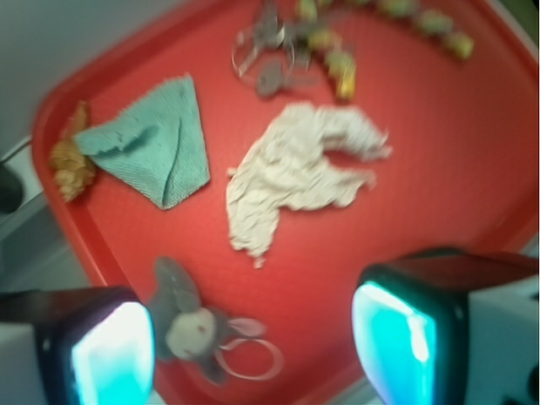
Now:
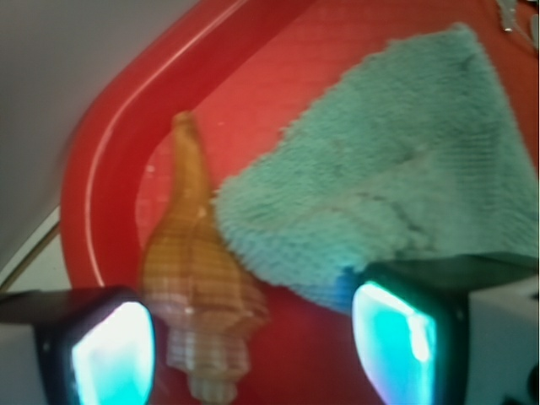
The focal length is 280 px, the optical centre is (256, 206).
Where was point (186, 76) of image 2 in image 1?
[89, 82]
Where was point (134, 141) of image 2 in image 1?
[64, 106]
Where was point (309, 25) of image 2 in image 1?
[146, 65]
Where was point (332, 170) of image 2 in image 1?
[125, 127]
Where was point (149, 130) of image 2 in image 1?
[71, 103]
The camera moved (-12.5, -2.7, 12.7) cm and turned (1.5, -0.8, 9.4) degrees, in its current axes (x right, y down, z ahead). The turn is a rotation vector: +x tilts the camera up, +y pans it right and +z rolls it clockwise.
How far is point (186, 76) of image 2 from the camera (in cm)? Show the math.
Match in image 1: (89, 82)
Lens distortion: too large to triangulate
Estimated depth ≈ 9.6 cm
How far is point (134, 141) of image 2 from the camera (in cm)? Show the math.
Match in image 1: (64, 106)
Lens distortion: too large to triangulate
Estimated depth ≈ 9.6 cm
